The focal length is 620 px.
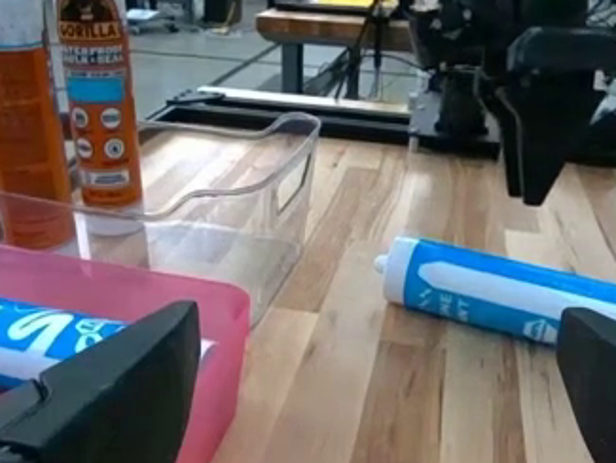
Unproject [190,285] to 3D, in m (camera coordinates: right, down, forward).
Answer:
(-0.063, 0.029, 0.335)

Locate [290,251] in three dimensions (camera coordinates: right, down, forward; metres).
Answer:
(-0.013, 0.016, 0.500)

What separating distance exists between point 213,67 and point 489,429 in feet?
11.796

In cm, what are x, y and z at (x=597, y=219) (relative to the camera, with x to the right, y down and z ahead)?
(28.3, -1.2, 58.3)

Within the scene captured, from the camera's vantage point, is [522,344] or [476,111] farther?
[476,111]

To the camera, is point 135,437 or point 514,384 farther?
point 514,384

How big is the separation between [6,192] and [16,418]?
390mm

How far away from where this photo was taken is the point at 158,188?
0.629m

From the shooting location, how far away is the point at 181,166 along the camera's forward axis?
0.685 metres

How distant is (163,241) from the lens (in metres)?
0.412

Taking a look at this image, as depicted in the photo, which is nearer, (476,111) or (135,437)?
(135,437)

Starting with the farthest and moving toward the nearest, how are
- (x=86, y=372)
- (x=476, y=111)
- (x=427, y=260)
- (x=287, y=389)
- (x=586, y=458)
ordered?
(x=476, y=111), (x=427, y=260), (x=287, y=389), (x=586, y=458), (x=86, y=372)

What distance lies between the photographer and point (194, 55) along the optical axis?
12.921ft

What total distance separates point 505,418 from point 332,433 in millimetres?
99

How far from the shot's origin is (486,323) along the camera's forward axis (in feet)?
1.322

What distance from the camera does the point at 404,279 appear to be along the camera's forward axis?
41.8 cm

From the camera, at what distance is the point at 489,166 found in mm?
709

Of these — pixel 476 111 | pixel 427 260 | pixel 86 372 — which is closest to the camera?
pixel 86 372

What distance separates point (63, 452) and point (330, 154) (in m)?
0.681

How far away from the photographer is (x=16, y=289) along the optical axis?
0.378 m

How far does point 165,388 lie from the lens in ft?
0.291

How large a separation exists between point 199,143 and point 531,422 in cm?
53.1

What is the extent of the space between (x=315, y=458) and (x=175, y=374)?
0.245 m
